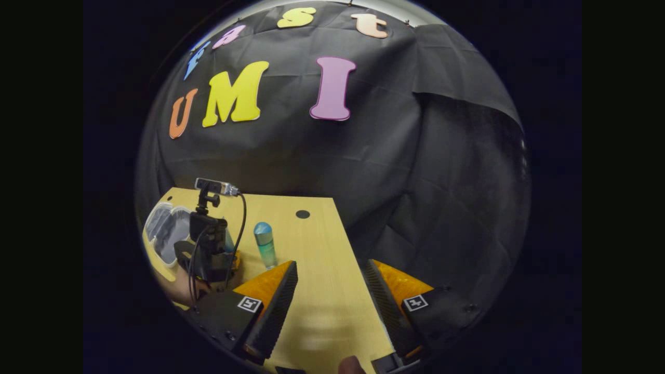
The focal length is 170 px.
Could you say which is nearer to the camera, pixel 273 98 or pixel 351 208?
pixel 273 98

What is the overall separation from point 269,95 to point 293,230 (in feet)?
2.066

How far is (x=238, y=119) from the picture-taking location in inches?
22.80

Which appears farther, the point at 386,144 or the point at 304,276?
the point at 386,144

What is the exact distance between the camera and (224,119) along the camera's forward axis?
0.567m

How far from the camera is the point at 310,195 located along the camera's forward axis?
817mm

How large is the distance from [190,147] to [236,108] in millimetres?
331

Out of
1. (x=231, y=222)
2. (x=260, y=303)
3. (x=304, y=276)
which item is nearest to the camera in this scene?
(x=260, y=303)

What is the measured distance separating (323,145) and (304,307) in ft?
2.209

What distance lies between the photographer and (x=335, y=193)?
0.829m

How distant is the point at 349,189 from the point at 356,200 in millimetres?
83

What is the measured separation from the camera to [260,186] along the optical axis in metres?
0.759

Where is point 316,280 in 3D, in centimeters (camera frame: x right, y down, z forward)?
(-3.4, 22.5, 39.8)

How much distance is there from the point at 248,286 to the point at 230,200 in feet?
2.400

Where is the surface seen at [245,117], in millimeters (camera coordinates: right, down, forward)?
(-363, -416, 582)

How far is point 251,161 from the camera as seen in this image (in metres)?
0.690

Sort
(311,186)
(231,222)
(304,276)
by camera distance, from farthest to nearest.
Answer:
(311,186) → (231,222) → (304,276)

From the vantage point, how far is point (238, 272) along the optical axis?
36.8 cm

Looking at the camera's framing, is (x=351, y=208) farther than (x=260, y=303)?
Yes

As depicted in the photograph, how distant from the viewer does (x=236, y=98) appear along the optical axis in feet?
1.724

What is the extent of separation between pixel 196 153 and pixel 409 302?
0.957 meters

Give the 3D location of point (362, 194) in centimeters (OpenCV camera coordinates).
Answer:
(16.7, -5.0, 85.3)

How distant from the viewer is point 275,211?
0.673 m
